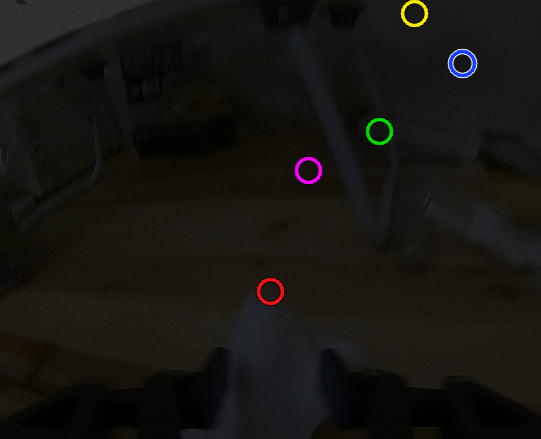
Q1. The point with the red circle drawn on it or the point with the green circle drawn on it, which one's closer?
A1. Looking at the point with the green circle drawn on it and the point with the red circle drawn on it, what sits nearer the lens is the point with the red circle drawn on it.

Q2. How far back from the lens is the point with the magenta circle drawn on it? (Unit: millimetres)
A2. The point with the magenta circle drawn on it has a depth from the camera of 478mm.

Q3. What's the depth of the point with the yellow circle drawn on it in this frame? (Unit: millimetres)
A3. The photo places the point with the yellow circle drawn on it at a depth of 465mm.

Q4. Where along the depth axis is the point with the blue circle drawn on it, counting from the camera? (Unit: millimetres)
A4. The point with the blue circle drawn on it appears at a camera distance of 474mm.

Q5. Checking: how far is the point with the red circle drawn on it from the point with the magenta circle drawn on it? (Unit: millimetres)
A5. The distance of the point with the red circle drawn on it from the point with the magenta circle drawn on it is about 243mm.

